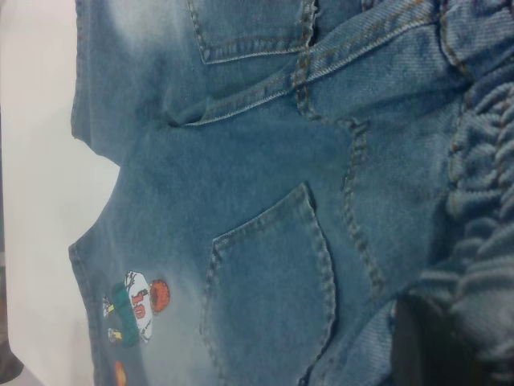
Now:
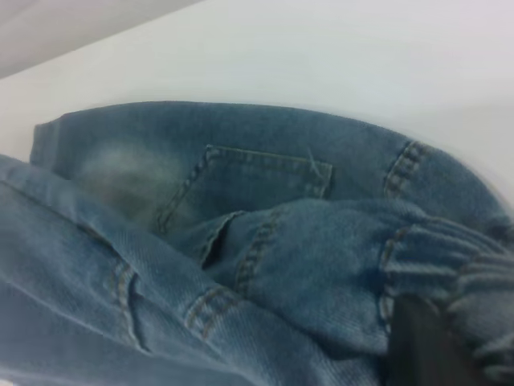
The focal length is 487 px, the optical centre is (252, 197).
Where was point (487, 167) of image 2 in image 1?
out of view
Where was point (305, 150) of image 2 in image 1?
out of view
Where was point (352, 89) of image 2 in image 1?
out of view
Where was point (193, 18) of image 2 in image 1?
out of view
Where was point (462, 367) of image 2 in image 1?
on the gripper
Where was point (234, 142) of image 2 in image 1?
out of view
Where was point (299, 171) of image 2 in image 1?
out of view
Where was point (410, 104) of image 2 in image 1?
out of view
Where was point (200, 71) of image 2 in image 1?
out of view
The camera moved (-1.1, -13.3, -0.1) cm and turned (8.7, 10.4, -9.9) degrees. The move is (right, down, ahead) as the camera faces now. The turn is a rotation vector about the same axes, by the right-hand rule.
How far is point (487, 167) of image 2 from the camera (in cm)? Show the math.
Match in image 1: out of view, so can't triangulate
Estimated depth ≈ 24.3 cm
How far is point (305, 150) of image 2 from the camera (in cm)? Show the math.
Match in image 1: out of view, so can't triangulate
Estimated depth ≈ 29.7 cm
